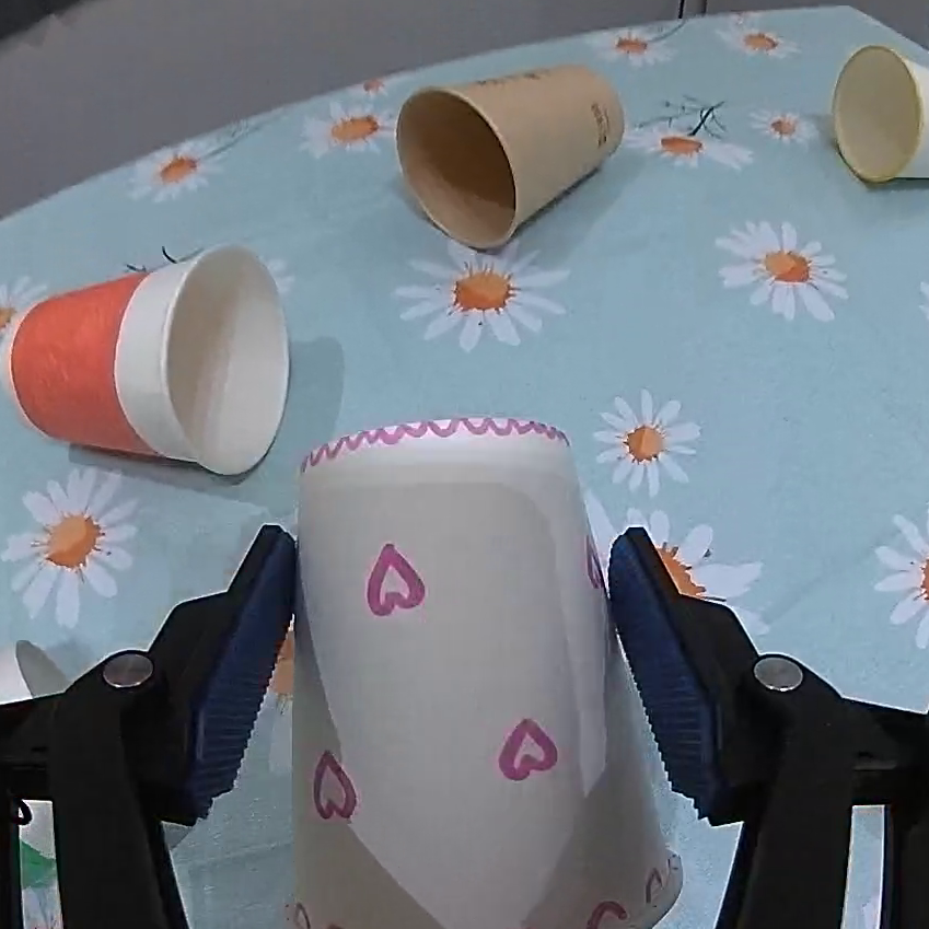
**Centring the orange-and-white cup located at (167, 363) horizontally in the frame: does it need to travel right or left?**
right

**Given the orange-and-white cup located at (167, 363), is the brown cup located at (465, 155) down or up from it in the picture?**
up

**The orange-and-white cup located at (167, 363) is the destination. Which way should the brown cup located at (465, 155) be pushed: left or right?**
left

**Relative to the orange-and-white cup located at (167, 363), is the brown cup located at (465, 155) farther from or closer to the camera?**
farther

